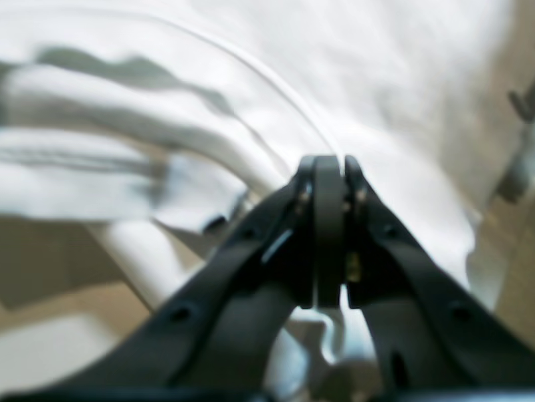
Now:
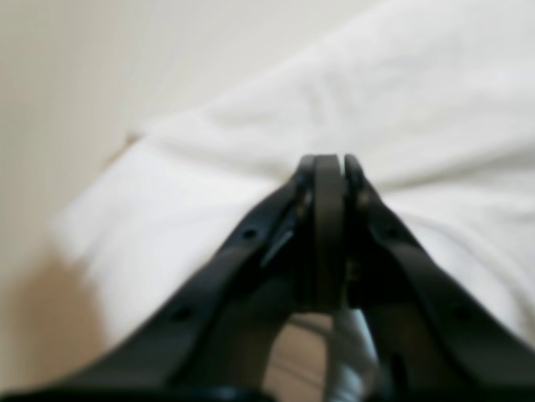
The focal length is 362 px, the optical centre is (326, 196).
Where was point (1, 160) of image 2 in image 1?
out of view
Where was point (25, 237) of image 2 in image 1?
out of view
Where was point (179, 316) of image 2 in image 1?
on the gripper
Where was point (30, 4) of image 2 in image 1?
out of view
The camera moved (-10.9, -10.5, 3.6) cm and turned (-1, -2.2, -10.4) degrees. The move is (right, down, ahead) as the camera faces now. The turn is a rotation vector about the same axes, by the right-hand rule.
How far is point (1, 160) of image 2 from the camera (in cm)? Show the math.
Match in image 1: out of view, so can't triangulate
Depth ≈ 14.7 cm
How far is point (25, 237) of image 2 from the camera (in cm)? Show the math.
Match in image 1: out of view, so can't triangulate
Depth ≈ 14.1 cm
